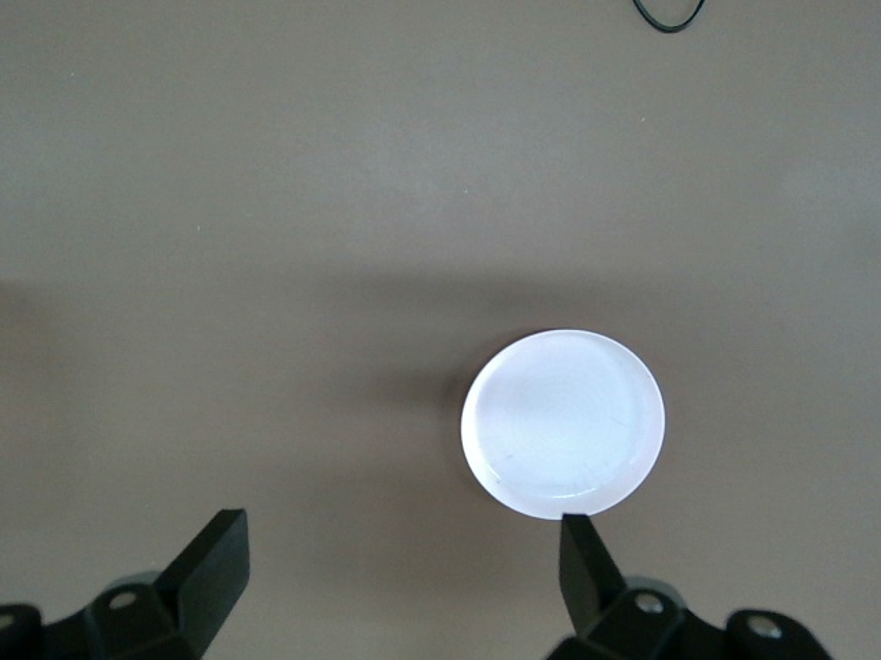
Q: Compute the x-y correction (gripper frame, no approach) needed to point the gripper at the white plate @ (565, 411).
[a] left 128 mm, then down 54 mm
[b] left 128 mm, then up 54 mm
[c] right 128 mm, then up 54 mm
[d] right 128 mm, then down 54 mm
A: [d] right 128 mm, then down 54 mm
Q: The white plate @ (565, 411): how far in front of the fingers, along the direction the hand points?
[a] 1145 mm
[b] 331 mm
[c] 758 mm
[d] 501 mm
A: [b] 331 mm
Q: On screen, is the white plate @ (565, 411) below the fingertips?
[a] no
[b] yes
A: [a] no
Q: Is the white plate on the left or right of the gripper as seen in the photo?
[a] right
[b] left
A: [a] right
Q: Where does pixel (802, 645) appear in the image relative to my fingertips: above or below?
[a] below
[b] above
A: [a] below
